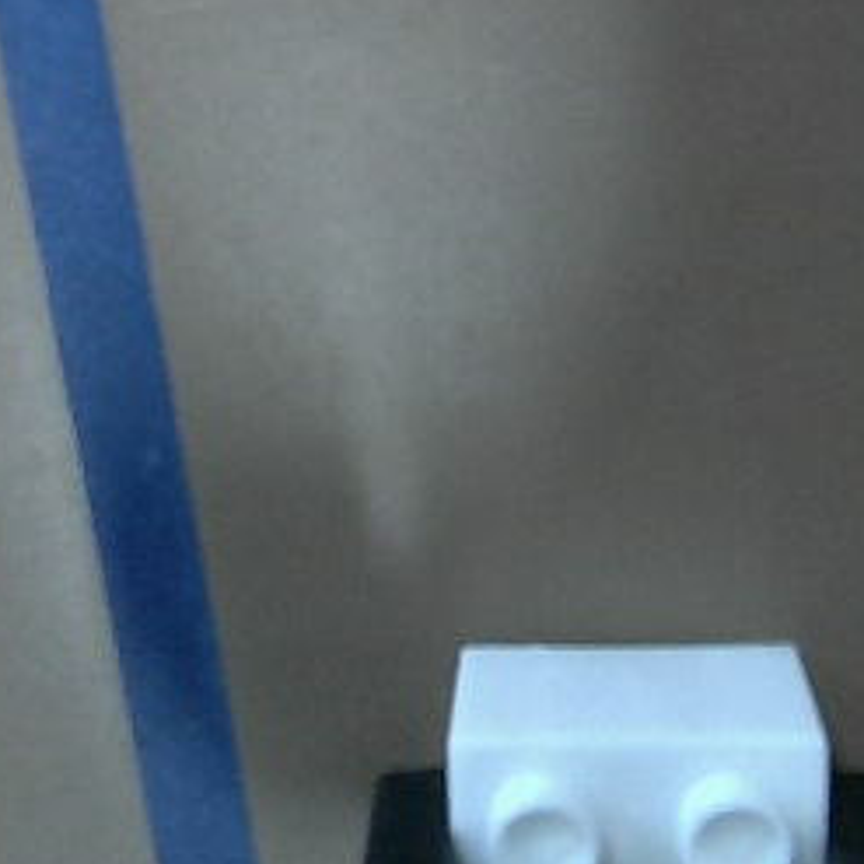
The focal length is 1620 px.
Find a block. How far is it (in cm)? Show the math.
Pixel: (638, 788)
Endpoints: (456, 860), (823, 860)
Size in pixels = 823 - 456 = 367 px
Real size ~ 3.2 cm
Distance from the camera = focal length * real size / size in pixels = 1620 * 3.2 / 367 = 14.1 cm
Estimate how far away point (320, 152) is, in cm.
15.2
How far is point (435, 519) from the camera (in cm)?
15.8
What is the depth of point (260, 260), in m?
0.154
